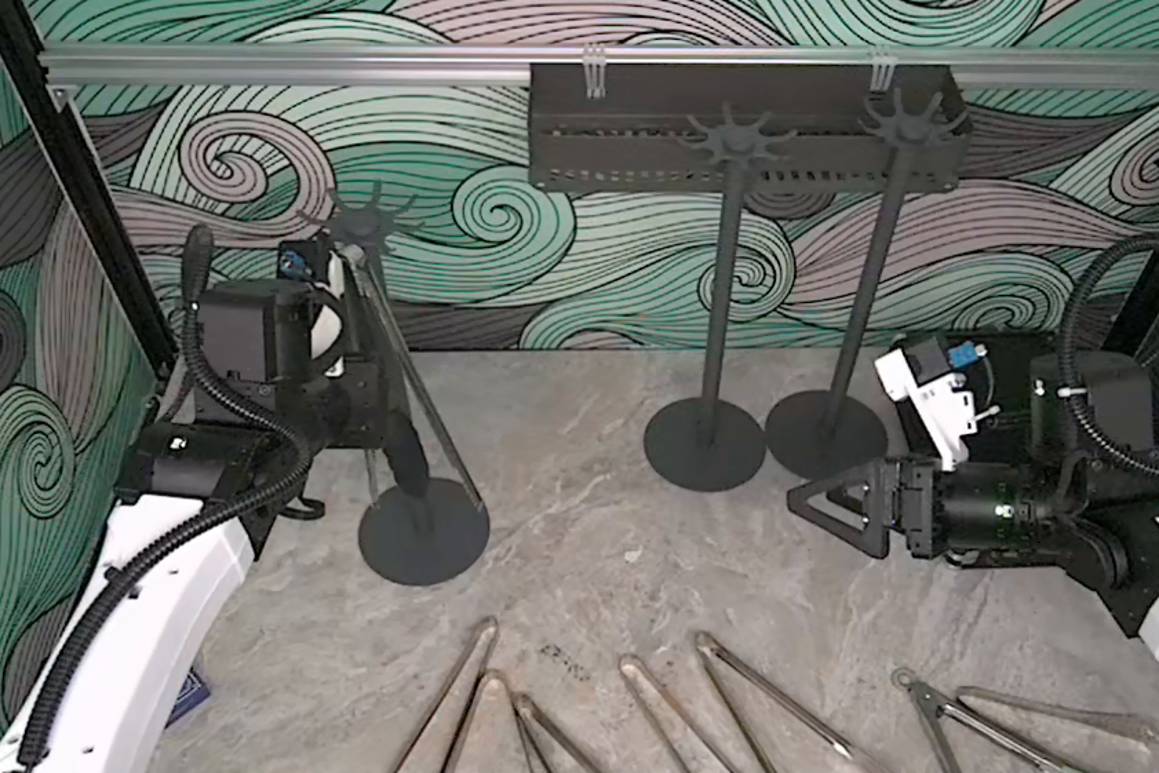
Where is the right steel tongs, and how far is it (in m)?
(638, 703), 0.942 m
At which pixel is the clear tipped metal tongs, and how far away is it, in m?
(1041, 710), 0.939 m
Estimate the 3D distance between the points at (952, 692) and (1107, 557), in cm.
44.1
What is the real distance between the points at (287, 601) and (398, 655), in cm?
13.4
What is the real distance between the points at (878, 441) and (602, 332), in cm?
36.0
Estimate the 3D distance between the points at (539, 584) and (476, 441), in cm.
21.1
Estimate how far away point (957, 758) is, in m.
0.905
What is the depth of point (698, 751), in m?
0.916
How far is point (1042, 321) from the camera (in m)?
1.250
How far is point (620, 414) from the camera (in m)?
1.187
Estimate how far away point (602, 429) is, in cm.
117.0
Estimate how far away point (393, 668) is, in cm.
97.2
